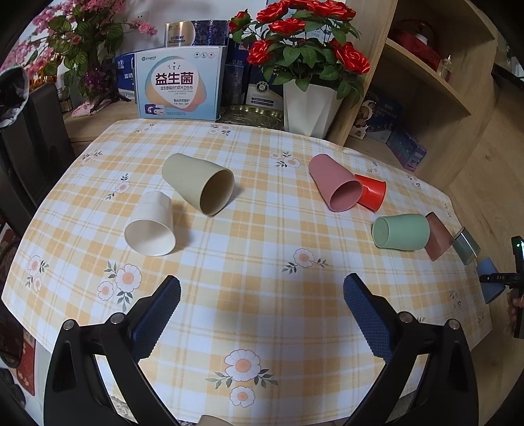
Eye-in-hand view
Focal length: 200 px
To reach the flower pot at column 310, row 111, the green cup at column 402, row 231 would have to move horizontally in the image, toward the left.
Taking the flower pot at column 310, row 111 as reference, the beige cup at column 202, row 182 appears on the left side in the photo.
the on-screen vertical direction for getting the green cup at column 402, row 231 to the flower pot at column 310, row 111 is up
